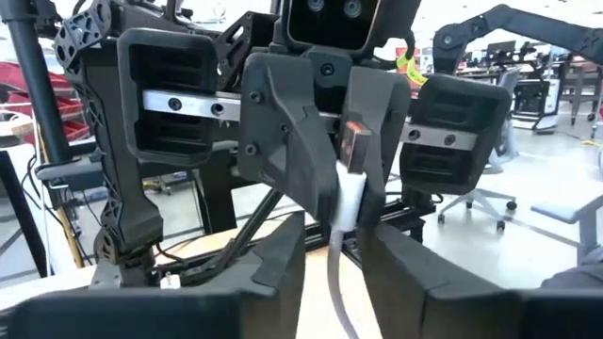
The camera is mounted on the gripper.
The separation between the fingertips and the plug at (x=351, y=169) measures 0.024 meters.
